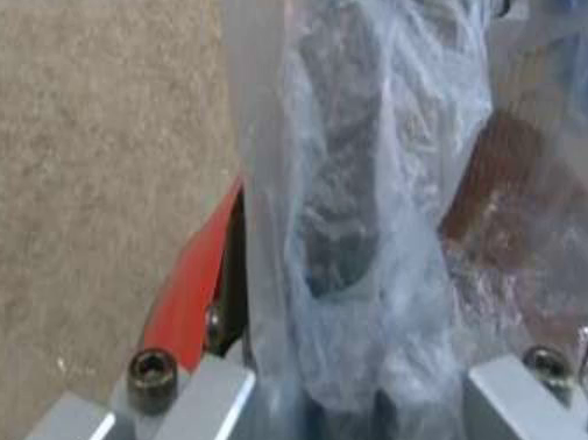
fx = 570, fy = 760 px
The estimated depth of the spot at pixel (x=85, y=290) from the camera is 39.6 centimetres.
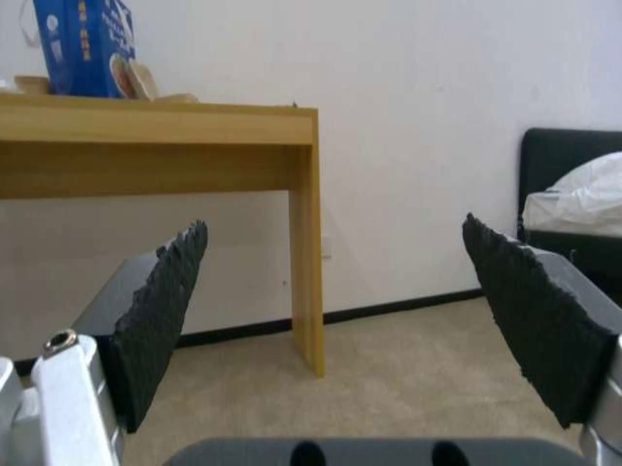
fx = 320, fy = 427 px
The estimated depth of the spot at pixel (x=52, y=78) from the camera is 97.6 centimetres.
